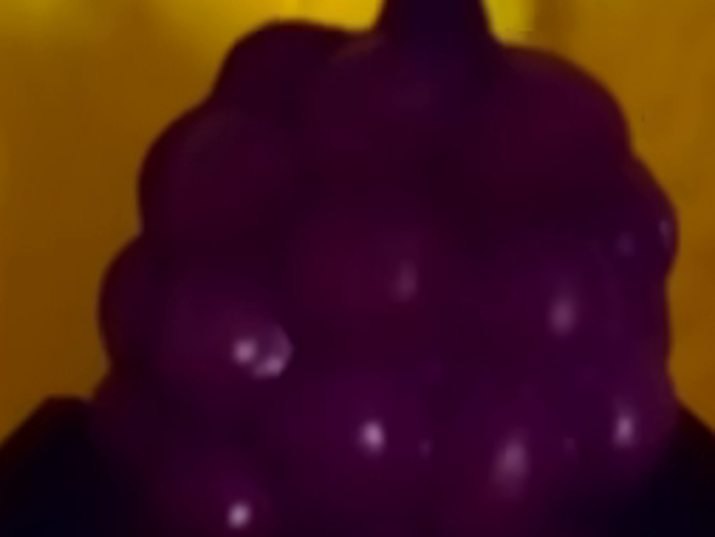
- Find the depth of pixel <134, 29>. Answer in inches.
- 9.9 inches
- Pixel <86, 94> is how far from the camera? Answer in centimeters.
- 25.3 centimeters
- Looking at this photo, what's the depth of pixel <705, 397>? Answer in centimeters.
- 20.1 centimeters
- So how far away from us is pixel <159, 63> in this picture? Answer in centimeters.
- 25.3 centimeters
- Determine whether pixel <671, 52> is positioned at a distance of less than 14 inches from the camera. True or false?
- True
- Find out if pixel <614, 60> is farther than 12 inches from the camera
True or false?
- False
